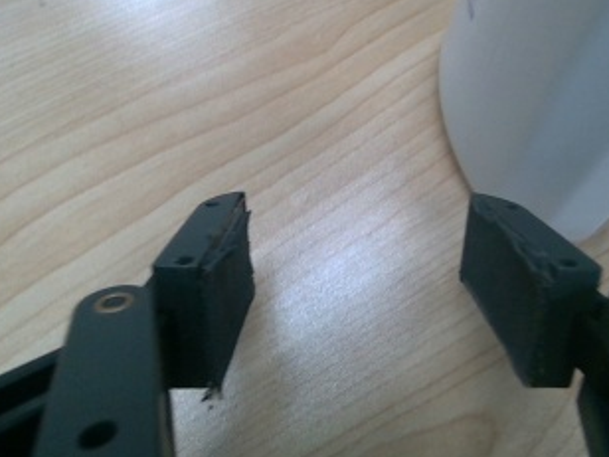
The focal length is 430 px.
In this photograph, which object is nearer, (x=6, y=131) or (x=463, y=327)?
(x=463, y=327)

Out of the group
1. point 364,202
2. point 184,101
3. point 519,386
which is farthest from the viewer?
point 184,101

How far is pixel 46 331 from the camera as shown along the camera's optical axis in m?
0.117

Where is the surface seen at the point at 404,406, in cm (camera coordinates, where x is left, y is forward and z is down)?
(-2.5, 10.3, 4.4)

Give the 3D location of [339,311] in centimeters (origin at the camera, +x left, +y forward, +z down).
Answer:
(-0.9, 11.5, 2.2)

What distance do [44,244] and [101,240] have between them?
1.7 centimetres

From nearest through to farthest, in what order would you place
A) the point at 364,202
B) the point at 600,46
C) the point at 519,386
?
the point at 600,46
the point at 519,386
the point at 364,202

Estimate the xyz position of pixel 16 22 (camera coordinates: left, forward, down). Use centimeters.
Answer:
(11.0, 17.1, -7.9)

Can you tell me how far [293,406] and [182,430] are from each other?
27mm

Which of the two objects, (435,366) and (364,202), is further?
(364,202)

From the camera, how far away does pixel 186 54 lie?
0.159 metres

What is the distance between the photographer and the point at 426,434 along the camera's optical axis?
10.0 cm

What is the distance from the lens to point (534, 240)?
2.99 inches

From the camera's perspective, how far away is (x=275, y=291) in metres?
0.118

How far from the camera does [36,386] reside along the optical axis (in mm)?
70

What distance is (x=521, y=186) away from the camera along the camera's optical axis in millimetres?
95

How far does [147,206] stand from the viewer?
5.19 inches

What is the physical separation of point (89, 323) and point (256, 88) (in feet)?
0.343

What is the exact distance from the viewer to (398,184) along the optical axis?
13.0 centimetres

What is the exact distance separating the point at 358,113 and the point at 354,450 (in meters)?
0.100

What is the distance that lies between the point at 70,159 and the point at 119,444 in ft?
0.382

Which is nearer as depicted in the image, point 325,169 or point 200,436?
point 200,436

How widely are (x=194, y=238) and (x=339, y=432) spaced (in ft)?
0.193
